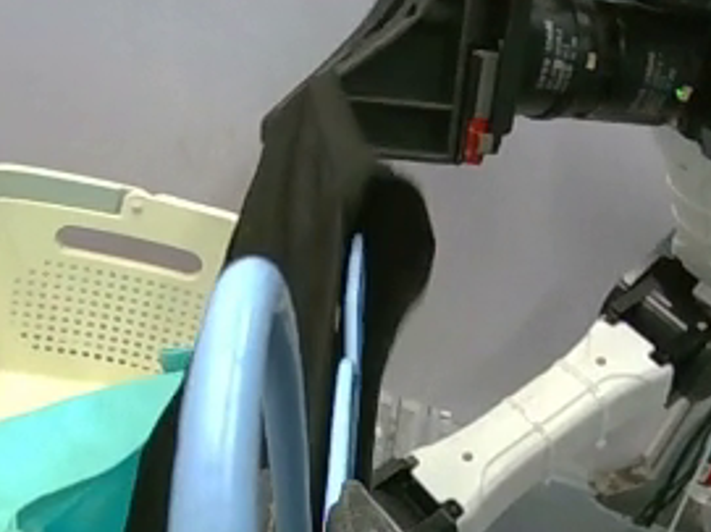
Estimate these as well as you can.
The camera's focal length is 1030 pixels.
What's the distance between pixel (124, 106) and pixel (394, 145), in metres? Just about 0.46 m.
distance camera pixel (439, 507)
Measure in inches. Roughly 25 in from the viewpoint.
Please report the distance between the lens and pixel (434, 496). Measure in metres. Roughly 0.65 m.
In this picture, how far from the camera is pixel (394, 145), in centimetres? Its depth is about 46 cm.
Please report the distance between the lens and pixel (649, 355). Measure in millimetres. Maybe 704 mm.
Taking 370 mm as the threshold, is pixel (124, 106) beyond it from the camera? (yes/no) Yes.
